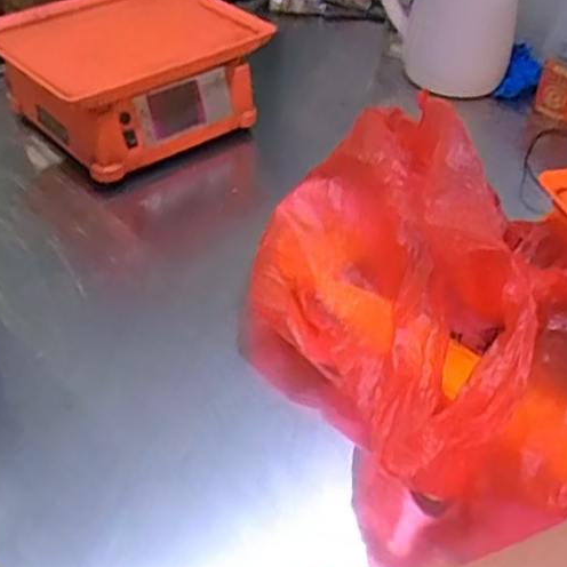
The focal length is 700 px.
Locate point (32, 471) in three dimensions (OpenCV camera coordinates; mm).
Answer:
(-197, 148, 547)

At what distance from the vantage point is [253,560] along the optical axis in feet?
1.652

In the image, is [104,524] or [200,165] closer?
[104,524]

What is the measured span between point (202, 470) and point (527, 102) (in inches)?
30.83

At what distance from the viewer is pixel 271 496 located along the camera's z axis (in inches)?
21.36

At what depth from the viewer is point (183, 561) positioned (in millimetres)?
497

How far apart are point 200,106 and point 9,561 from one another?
0.595 metres

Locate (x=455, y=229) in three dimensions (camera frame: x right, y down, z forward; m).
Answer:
(0.133, -0.042, 0.542)

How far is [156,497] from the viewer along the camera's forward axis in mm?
532

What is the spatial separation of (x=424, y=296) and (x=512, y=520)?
7.11 inches

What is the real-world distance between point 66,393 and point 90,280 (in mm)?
158

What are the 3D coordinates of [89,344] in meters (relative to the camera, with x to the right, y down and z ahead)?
(-0.182, 0.057, 0.653)

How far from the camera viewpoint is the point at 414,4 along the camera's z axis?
1.232m

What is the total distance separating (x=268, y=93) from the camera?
5.227 feet

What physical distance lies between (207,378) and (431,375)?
0.197 metres

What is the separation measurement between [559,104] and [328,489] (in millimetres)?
740

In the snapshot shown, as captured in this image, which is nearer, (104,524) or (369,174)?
(104,524)

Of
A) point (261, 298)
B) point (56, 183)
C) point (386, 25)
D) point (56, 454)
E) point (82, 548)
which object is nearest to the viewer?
point (82, 548)

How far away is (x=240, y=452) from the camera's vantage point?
0.564 metres

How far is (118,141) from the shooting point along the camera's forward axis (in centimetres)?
82.4

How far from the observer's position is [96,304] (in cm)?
70.0

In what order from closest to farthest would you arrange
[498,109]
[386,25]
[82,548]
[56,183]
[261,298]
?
1. [82,548]
2. [261,298]
3. [56,183]
4. [498,109]
5. [386,25]

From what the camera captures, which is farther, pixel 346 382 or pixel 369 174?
pixel 369 174
